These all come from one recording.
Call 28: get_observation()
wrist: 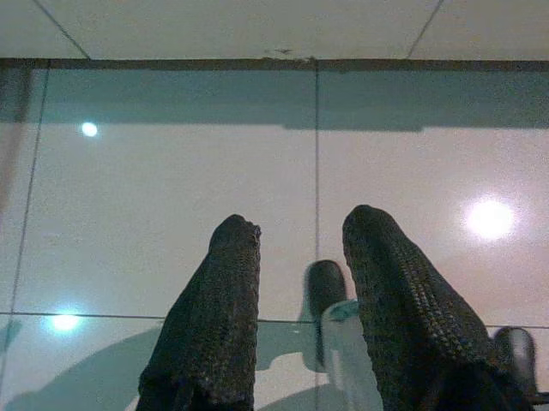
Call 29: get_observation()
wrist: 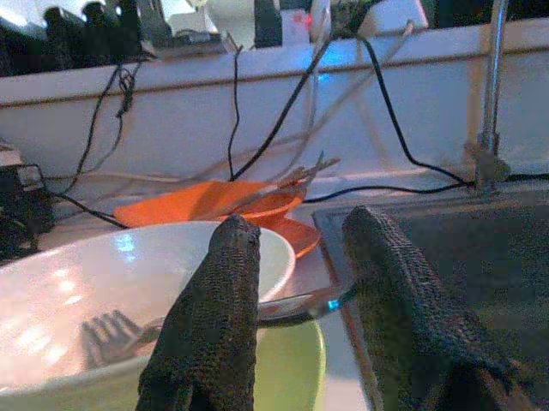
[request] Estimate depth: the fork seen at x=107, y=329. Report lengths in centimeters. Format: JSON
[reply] {"value_cm": 20.5}
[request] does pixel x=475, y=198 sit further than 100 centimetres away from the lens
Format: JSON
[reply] {"value": false}
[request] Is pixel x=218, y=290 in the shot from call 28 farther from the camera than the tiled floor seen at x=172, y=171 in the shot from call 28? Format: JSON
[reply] {"value": false}
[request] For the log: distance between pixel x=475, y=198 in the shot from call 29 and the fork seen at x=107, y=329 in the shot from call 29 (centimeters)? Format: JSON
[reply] {"value_cm": 47.7}
